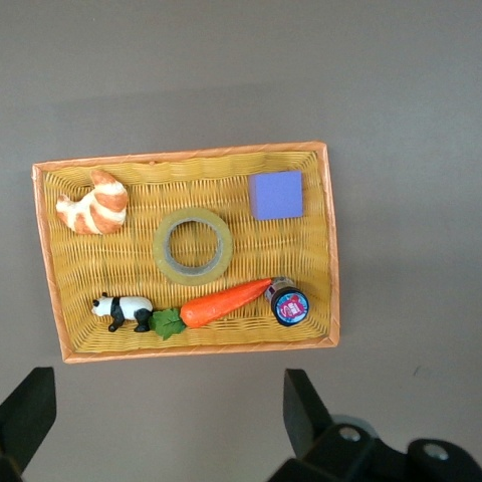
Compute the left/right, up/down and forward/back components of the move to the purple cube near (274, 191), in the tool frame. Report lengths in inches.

Right: 4.6 in / up: 4.0 in / forward: 14.3 in.

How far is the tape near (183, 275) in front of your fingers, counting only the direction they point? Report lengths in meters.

0.385 m.

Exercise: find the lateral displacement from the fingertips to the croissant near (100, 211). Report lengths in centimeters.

Left: 11.9 cm.

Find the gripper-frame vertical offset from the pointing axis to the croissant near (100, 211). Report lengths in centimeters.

Up: 7.6 cm.

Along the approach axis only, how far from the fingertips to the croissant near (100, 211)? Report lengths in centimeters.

38.0 cm.

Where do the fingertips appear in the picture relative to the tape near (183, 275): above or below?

Below.

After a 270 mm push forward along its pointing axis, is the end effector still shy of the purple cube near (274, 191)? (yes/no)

Yes.

